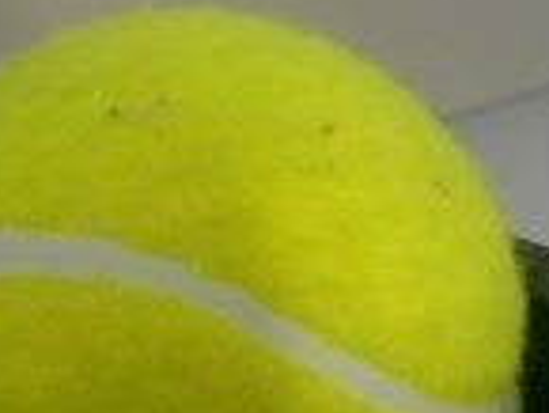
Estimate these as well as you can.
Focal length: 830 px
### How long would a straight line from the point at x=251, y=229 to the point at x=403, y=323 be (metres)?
About 0.014 m.

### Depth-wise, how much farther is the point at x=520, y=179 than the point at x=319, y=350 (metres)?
About 0.214 m.

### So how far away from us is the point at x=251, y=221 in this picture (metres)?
About 0.062 m.

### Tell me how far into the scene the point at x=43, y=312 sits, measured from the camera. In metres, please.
About 0.059 m.

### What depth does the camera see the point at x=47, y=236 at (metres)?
About 0.060 m.

